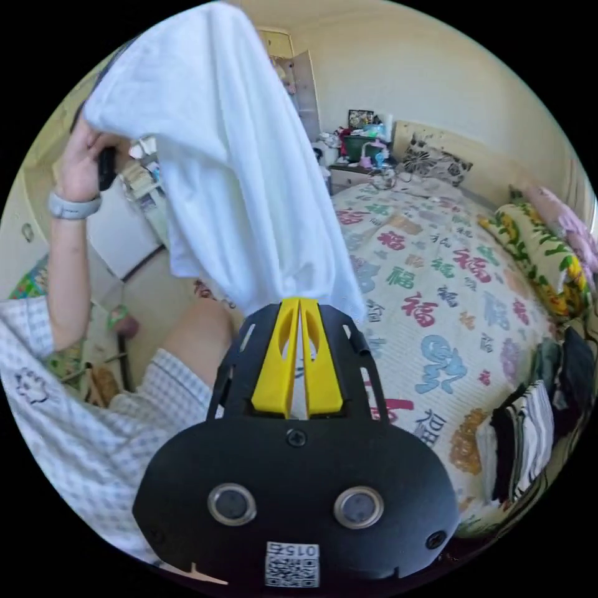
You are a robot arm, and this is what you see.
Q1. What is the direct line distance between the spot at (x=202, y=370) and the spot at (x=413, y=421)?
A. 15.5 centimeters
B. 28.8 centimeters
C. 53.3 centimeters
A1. C

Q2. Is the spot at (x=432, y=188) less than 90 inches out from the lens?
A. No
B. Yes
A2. B

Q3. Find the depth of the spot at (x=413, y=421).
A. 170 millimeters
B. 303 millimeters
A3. B

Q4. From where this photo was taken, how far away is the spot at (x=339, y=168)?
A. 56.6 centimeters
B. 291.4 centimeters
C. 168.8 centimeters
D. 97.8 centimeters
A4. C

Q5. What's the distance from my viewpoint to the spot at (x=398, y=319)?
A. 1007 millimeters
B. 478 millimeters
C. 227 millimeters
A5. B

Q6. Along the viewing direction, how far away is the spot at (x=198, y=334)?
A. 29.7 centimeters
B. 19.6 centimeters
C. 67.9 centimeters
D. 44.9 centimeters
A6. D

